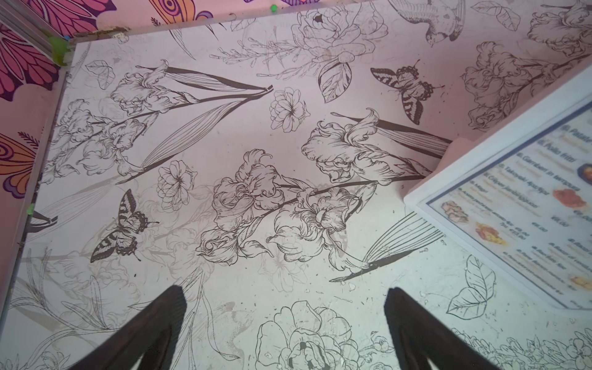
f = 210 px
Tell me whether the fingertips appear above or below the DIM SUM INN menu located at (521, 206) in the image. below
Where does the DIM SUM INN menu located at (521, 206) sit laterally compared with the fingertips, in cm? right by 18.9
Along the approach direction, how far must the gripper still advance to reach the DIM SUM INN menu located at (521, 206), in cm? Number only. 7.8
